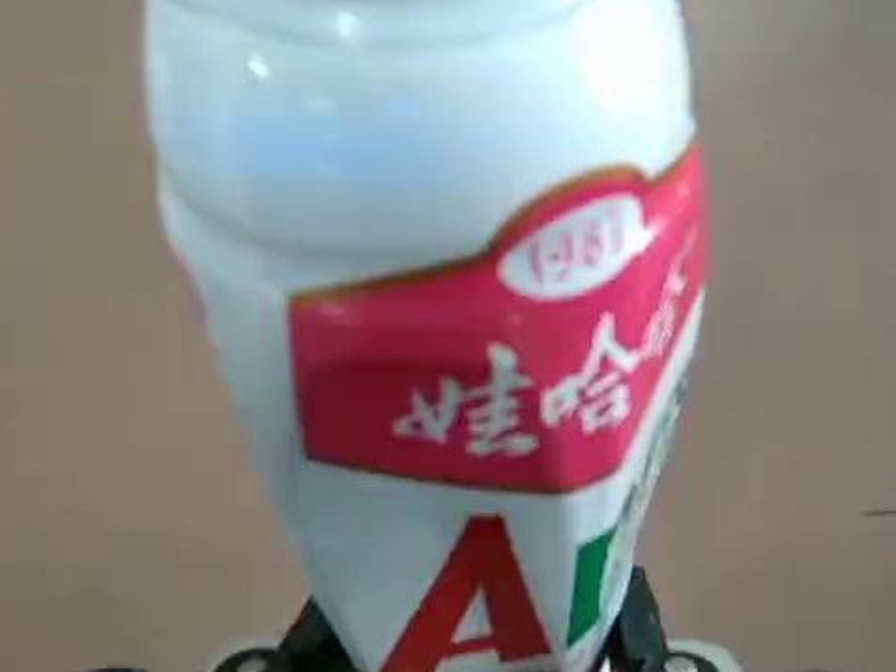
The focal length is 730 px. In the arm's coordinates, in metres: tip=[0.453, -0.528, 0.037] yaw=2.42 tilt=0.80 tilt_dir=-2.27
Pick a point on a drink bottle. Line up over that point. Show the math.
Drink bottle: at (470, 336)
Going straight down, the gripper lands at: (490, 599)
Gap right in the image ≈ 0.007 m, after correcting for the viewing angle (in raw pixels, the point is left of the landing spot)
Gap up in the image ≈ -0.019 m, after correcting for the viewing angle (in raw pixels, the point is above the landing spot)
Image right, in the arm's axes = (cos(yaw), sin(yaw)) = (cos(2.42), sin(2.42)) = (-0.751, 0.661)
Image up, in the arm's axes = (-sin(yaw), cos(yaw)) = (-0.661, -0.751)
Move = gap right * image right + gap up * image up = 0.007 * (-0.751, 0.661) + (-0.019) * (-0.661, -0.751) = (0.007, 0.019) m
Goal = tip + move = (0.453, -0.528) + (0.007, 0.019) = (0.460, -0.509) m
Length of the move = sqrt(0.007^2 + 0.019^2) = 0.02025 m
Lined up before the move (within 0.02 m)? 0.02025 >= 0.02, so no
